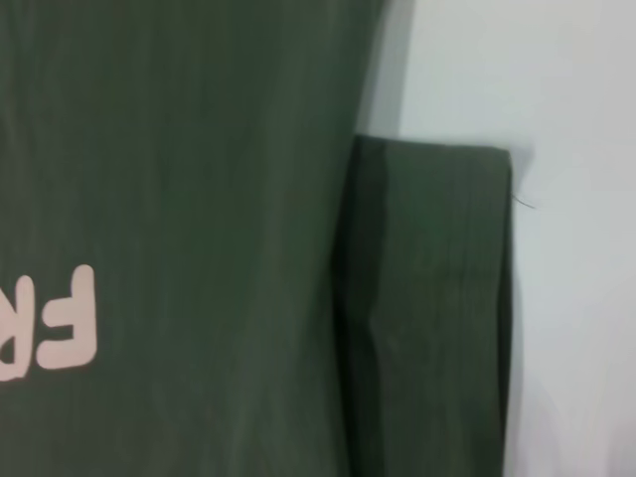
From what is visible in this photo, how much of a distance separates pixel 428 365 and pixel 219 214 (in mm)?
109

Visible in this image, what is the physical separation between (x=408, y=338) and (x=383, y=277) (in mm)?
25

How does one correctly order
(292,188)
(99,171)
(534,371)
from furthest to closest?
1. (99,171)
2. (292,188)
3. (534,371)

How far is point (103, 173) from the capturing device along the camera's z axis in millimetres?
295

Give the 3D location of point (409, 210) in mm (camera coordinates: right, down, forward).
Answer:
(34, -12, 235)

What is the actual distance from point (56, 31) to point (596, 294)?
293 mm

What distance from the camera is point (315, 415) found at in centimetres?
23.1

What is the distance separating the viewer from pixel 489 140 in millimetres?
230

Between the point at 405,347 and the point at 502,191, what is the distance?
2.68 inches

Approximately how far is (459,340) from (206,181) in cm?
13.0

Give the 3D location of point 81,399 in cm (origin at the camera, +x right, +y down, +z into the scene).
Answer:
(-11.0, 7.3, 27.6)

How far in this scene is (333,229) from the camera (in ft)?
0.778

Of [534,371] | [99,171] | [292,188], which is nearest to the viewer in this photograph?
[534,371]

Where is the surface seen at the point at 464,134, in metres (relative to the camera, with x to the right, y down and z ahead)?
(0.054, -0.041, 0.234)

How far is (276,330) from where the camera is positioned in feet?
0.781

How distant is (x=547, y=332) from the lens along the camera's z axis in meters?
0.211

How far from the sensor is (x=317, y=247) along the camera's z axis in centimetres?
23.6

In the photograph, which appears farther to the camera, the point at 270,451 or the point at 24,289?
the point at 24,289

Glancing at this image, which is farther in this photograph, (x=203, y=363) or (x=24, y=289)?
(x=24, y=289)

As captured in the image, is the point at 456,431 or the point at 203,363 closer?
the point at 456,431

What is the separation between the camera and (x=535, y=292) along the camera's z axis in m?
0.215

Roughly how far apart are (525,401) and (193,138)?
0.179 metres

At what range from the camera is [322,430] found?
23.0cm
